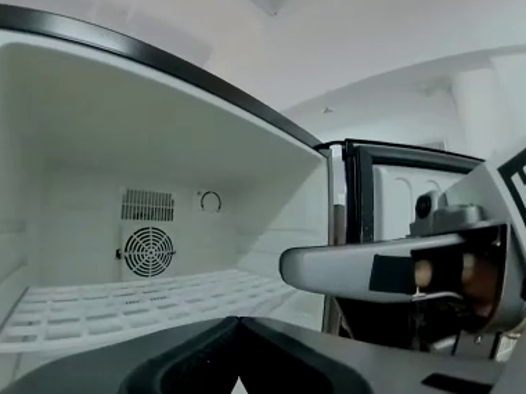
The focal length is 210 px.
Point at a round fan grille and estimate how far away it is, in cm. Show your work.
Pixel: (148, 250)
Edges: (123, 251), (173, 251)
Span in the image = 173 - 123 = 50 px
Real span ~ 8.2 cm
Depth = focal length * real span / span in the image = 210 * 8.2 / 50 = 34.4 cm
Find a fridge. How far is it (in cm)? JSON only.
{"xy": [103, 194], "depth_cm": 28.0}
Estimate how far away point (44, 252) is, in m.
0.223
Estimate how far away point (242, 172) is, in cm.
35.0
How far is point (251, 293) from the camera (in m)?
0.272
